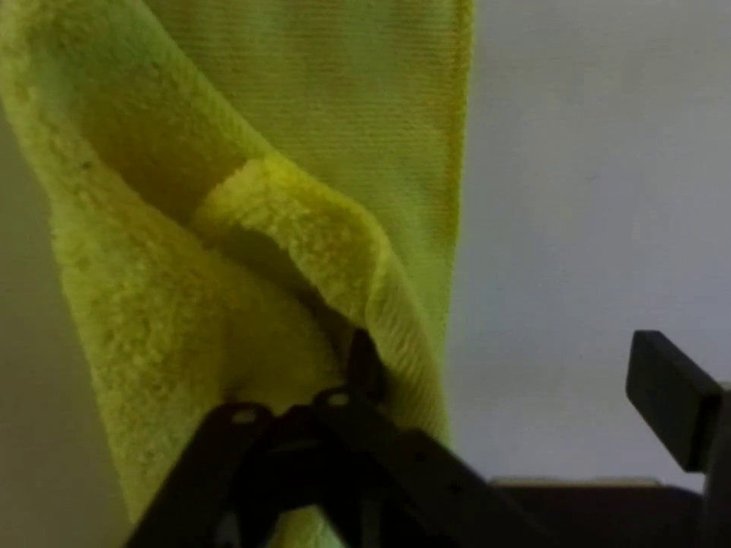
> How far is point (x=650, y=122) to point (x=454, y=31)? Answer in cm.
8.1cm
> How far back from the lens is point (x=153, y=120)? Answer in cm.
14.4cm
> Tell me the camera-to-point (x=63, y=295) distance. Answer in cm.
16.3cm
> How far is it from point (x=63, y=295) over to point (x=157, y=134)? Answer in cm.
5.5cm
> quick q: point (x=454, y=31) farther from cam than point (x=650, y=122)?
no
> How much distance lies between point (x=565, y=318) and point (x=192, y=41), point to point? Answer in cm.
16.2cm
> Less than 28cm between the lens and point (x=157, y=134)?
yes
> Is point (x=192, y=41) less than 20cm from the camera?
yes
